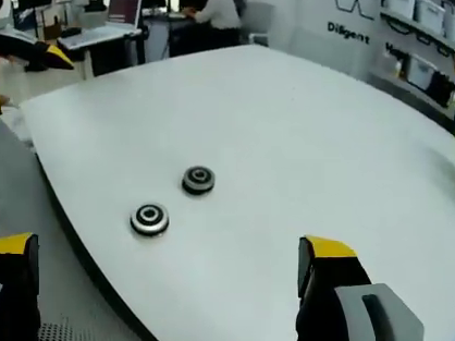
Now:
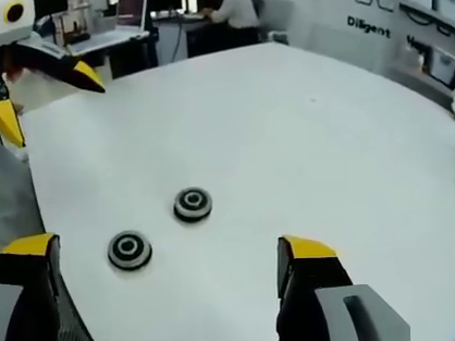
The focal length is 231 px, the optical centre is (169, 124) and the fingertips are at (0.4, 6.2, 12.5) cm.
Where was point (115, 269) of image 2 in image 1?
[137, 235]
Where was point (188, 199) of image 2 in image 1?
[196, 175]
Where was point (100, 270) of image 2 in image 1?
[123, 236]
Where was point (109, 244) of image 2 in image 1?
[131, 212]
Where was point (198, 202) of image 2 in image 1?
[204, 177]
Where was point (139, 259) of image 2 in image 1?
[159, 225]
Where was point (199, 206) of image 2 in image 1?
[205, 181]
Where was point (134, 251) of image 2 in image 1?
[155, 218]
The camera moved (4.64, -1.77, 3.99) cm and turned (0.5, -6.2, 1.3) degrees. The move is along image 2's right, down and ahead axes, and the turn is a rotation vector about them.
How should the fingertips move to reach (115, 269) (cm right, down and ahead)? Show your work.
In image 1: (137, 235)
Lens distortion: too large to triangulate
Depth by eye ≈ 19.4 cm
Right of the camera ≈ -5.4 cm
Down from the camera ≈ 14.5 cm
From the fingertips = (right, down, depth) - fingertips = (-5.4, 14.5, 19.4) - (0.4, 6.2, 12.5) = (-5.8, 8.3, 6.9) cm
Between the fingers? no
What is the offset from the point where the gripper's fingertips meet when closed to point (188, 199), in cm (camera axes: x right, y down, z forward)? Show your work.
In image 1: (196, 175)
Lens distortion: small
Without the rotation = (196, 175) rotated by (-0.5, 6.2, -1.3) degrees = (223, 177)
Parallax in x = 223 - 188 = 35 px
Pixels from centre = 223 - 169 = 54 px
Depth = (focal length * move right - pixels from centre * move ahead) / parallax = (231 * 4.64 - 54 * 3.99) / 35 = (1071.84 - 215.46) / 35 = 856.38 / 35 = 24.5 cm
Right of the camera ≈ 2.1 cm
Down from the camera ≈ 8.3 cm
From the fingertips = (right, down, depth) - fingertips = (2.1, 8.3, 24.5) - (0.4, 6.2, 12.5) = (1.7, 2.1, 12.0) cm
Between the fingers? no
